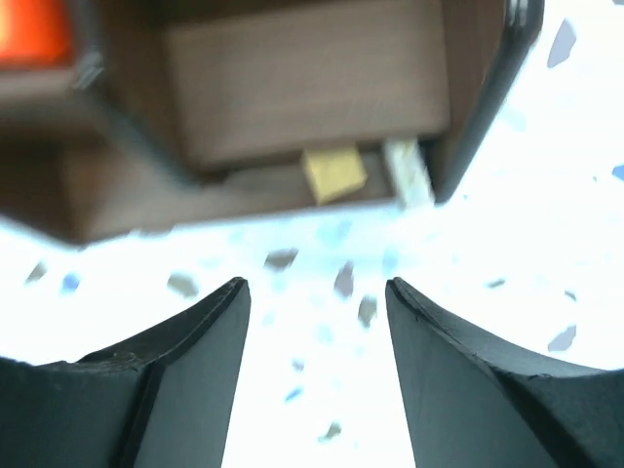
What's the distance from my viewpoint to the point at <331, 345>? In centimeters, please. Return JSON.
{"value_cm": 23.2}

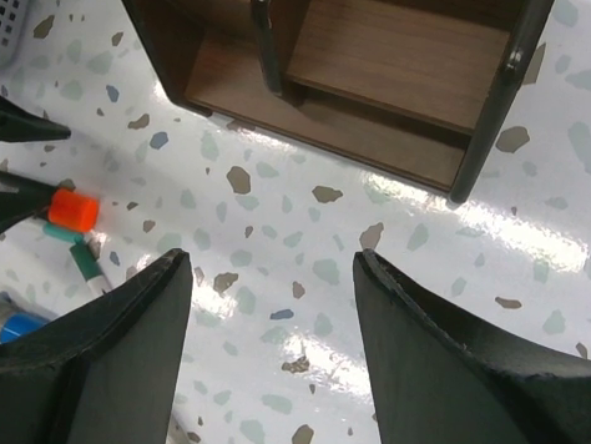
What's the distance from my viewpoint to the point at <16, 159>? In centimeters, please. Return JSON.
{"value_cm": 39.1}

